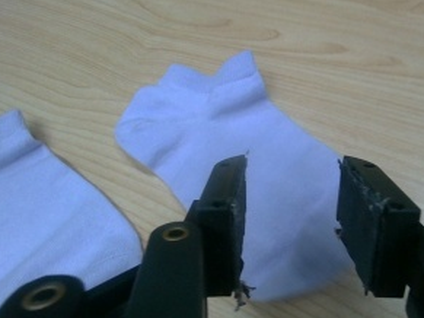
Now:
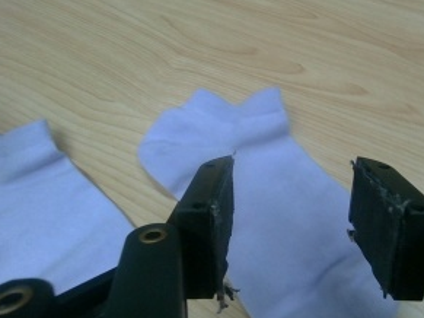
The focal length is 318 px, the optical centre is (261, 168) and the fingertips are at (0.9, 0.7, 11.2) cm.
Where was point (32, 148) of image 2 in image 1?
[8, 138]
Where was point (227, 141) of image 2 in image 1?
[204, 112]
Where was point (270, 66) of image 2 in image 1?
[245, 35]
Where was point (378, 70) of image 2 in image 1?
[356, 26]
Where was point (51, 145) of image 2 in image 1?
[26, 134]
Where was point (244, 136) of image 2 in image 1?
[220, 105]
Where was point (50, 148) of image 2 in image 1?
[25, 137]
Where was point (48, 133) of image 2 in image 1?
[22, 122]
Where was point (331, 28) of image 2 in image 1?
out of view
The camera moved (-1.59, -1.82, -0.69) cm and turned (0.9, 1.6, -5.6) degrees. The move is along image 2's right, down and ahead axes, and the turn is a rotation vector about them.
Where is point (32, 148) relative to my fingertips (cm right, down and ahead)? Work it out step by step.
Same point in image 1: (8, 138)
Lens distortion: small
With the camera's turn undone = (8, 138) rotated by (-0.9, -1.6, 5.6) degrees = (-2, 117)
Disparity in x = -2 - 32 = -34 px
Pixels from centre = -2 - 261 = -263 px
Depth = (focal length * move right - pixels from centre * move ahead) / disparity = (318 * (-1.59) - (-263) * (-0.69)) / (-34) = (-505.62 - 181.47) / (-34) = -687.09 / (-34) = 20.2 cm
Right of the camera ~ -14.7 cm
Down from the camera ~ -1.3 cm
From the fingertips = (right, down, depth) - fingertips = (-14.7, -1.3, 20.2) - (0.9, 0.7, 11.2) = (-15.6, -2.0, 9.0) cm
Is that point where the fingertips would close? no
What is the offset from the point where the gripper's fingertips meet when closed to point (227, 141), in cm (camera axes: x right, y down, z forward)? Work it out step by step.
Same point in image 1: (204, 112)
Lens distortion: small
With the camera's turn undone = (204, 112) rotated by (-0.9, -1.6, 5.6) degrees = (200, 111)
Disparity in y = 111 - 141 = -30 px
Pixels from centre = 111 - 168 = -57 px
Depth = (focal length * move down - pixels from centre * move ahead) / disparity = (318 * (-1.82) - (-57) * (-0.69)) / (-30) = (-578.76 - 39.33) / (-30) = -618.09 / (-30) = 20.6 cm
Right of the camera = (x - centre x) * depth / focal length = (227 - 261) * 20.6 / 318 = -2.2 cm
Down from the camera = (y - centre y) * depth / focal length = (141 - 168) * 20.6 / 318 = -1.7 cm
From the fingertips = (right, down, depth) - fingertips = (-2.2, -1.7, 20.6) - (0.9, 0.7, 11.2) = (-3.1, -2.4, 9.4) cm
Is that point where the fingertips would close? no
